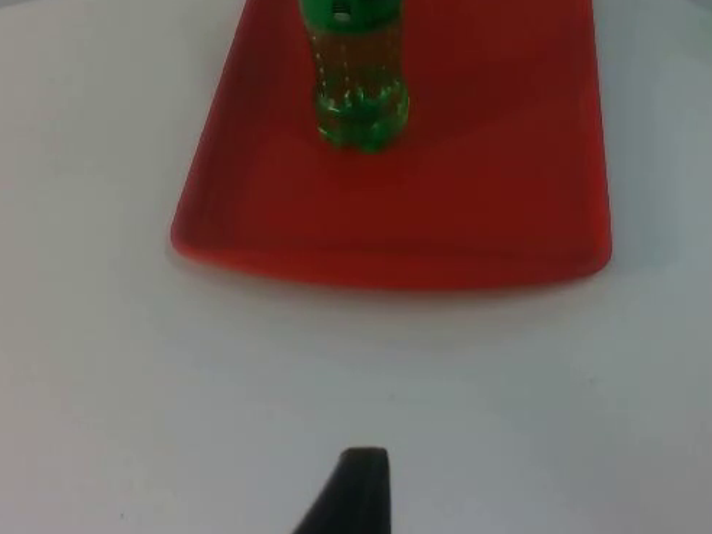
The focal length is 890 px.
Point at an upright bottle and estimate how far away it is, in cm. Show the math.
Position in the image: (353, 29)
Edge pixels: (306, 27), (402, 24)
Span in pixels = √((402 − 306)² + (27 − 24)²) = 96 px
Actual span ≈ 5.5 cm
Depth = focal length × actual span / span in pixels = 890 × 5.5 / 96 = 51.0 cm
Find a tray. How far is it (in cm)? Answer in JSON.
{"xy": [524, 119], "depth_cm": 59.2}
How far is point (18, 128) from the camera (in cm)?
59.5
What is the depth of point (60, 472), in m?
0.43
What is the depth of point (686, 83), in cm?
61.8
